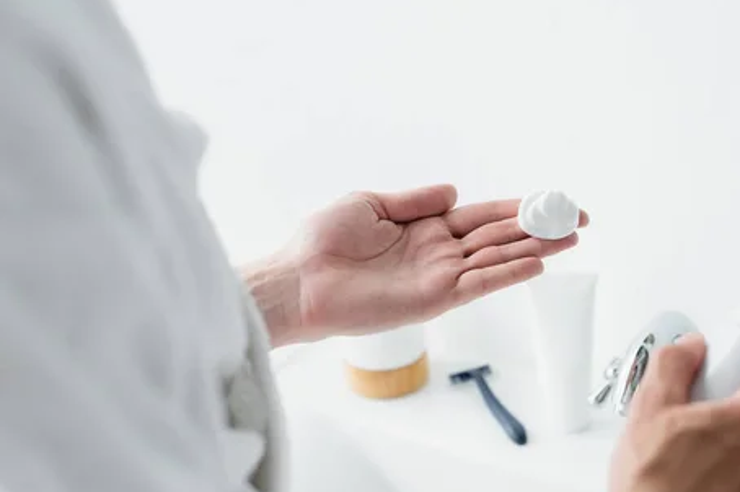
the white tube overall length: 0.14 m
width of the white tube in scene: 0.05 m
range to the white tube: 1.36 m
